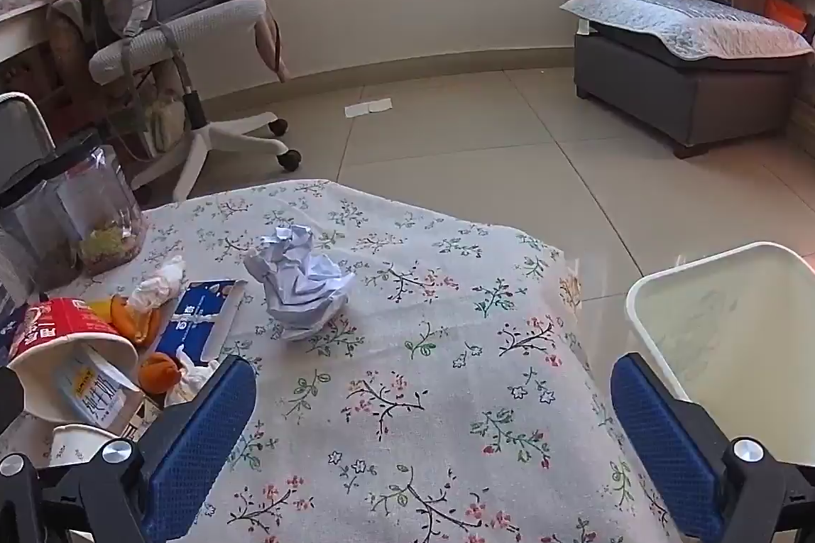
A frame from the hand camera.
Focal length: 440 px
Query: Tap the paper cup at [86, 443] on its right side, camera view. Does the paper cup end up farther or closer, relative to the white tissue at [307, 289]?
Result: farther
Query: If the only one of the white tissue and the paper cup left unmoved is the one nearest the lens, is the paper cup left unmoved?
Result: yes
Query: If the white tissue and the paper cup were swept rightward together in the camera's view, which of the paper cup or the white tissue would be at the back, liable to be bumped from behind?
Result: the paper cup
